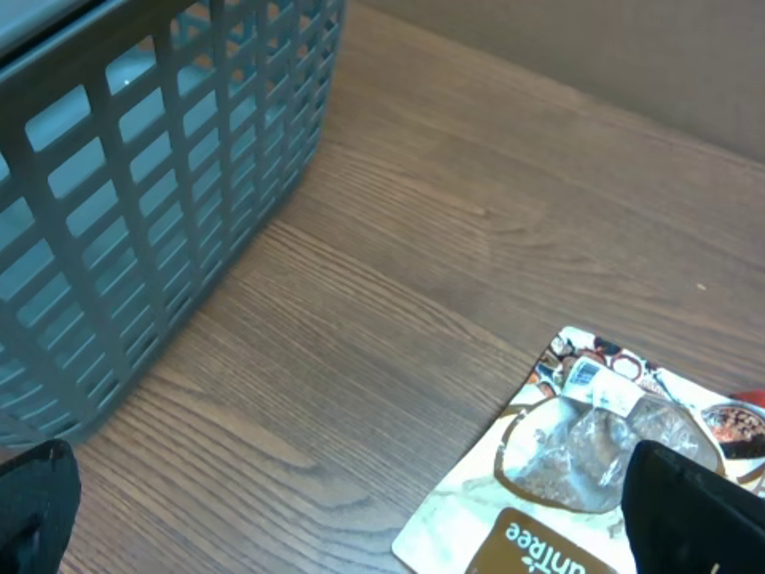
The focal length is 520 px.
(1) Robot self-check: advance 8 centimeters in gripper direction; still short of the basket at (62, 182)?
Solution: Yes
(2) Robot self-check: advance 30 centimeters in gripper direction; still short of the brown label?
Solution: No
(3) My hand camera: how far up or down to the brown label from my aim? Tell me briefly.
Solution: 19.1 centimeters down in the tool frame.
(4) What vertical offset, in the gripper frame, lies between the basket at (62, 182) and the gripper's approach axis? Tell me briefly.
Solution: Move 2.5 centimeters up.
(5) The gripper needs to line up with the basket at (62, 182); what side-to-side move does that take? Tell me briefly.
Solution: Looks like 10.1 centimeters to the left.
